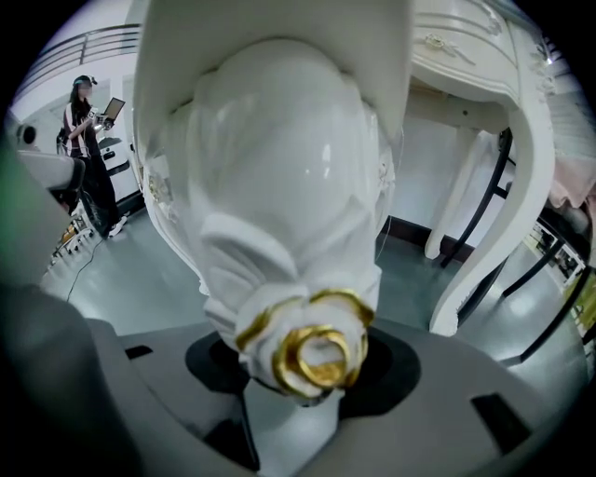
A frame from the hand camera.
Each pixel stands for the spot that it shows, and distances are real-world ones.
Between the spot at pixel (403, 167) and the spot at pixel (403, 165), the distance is 8 millimetres.
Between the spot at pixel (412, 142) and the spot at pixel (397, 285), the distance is 548 millimetres.
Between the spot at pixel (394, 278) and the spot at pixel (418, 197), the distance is 364 millimetres.
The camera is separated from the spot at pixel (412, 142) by 382 millimetres.
